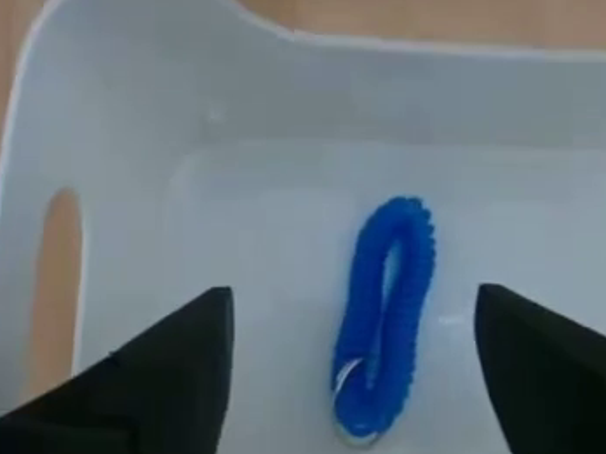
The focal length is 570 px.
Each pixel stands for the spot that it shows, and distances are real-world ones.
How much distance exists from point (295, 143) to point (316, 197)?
0.018 meters

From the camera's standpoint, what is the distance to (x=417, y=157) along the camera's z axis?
0.176 metres

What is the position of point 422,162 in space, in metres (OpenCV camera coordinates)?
(0.037, -0.020, 0.177)

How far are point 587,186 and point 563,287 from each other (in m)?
0.034

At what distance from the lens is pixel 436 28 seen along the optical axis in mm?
196

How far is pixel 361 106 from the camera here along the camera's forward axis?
156 mm

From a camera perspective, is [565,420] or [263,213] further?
[263,213]

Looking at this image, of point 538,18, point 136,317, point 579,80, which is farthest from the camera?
point 538,18

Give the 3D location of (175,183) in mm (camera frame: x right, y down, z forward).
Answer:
(-40, -14, 175)

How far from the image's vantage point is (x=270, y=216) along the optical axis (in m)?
0.176

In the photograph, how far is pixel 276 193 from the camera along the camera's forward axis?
0.580ft

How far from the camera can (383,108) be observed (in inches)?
6.15

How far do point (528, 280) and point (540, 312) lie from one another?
9.0 cm

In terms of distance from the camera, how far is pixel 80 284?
0.556 ft

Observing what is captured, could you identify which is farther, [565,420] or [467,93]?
[467,93]

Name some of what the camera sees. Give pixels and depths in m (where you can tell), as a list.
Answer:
- white tray [86, 53]
- blue spring keychain [380, 313]: 0.166 m

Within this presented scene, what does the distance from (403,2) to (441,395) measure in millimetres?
133

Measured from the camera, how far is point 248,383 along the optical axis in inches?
6.52
